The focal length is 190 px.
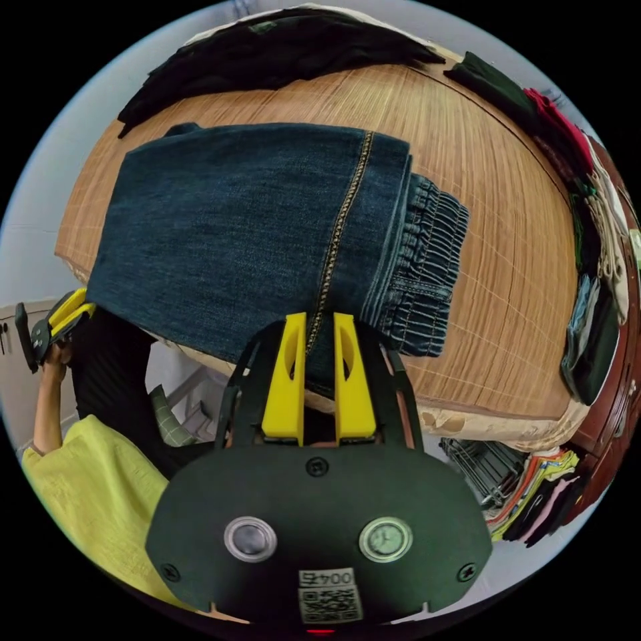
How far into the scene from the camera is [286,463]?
4.5cm

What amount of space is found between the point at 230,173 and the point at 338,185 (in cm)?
13.8

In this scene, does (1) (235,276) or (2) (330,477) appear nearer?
(2) (330,477)

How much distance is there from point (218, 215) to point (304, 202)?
0.102 m

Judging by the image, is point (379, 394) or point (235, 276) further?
point (235, 276)

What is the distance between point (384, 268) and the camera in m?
0.149

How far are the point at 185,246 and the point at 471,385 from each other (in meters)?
0.404

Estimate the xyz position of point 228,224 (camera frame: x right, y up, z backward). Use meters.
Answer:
(-0.099, 0.112, -0.174)

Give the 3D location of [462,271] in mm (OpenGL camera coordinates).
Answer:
(178, 66, -182)

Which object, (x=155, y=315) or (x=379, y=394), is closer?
(x=379, y=394)

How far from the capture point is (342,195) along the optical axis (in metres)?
0.149

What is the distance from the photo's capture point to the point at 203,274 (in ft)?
0.585

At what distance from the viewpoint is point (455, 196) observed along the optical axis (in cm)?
17.5

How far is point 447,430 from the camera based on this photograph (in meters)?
0.204

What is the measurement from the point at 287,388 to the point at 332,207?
158mm

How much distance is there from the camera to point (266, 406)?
67mm

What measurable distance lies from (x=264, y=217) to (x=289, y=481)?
8.10 inches

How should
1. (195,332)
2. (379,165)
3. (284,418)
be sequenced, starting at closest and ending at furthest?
(284,418) → (379,165) → (195,332)

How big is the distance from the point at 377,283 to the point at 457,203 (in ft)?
0.437

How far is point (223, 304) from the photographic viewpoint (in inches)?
7.06

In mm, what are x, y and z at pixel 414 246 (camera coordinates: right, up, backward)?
(88, 71, -146)

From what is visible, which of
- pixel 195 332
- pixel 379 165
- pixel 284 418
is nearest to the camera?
pixel 284 418

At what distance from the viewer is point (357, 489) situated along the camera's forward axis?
0.039 m
